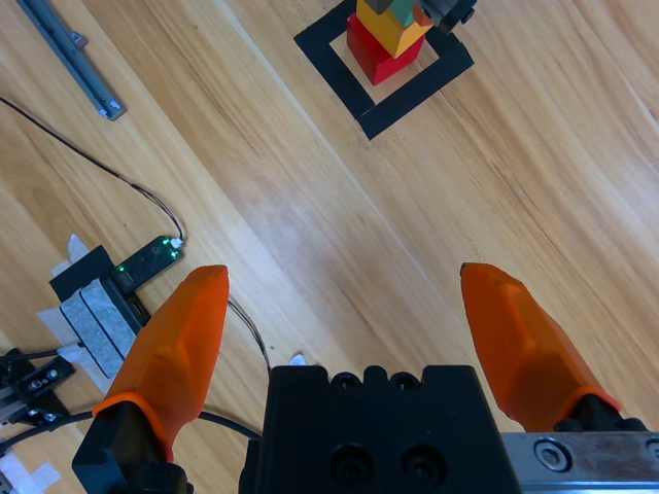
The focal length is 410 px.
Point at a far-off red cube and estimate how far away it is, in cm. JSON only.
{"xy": [376, 57], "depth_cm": 28.0}
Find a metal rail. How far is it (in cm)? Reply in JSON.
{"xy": [72, 57], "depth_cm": 31.0}
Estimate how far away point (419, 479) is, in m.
0.065
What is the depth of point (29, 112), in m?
0.327
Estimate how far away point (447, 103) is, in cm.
32.0
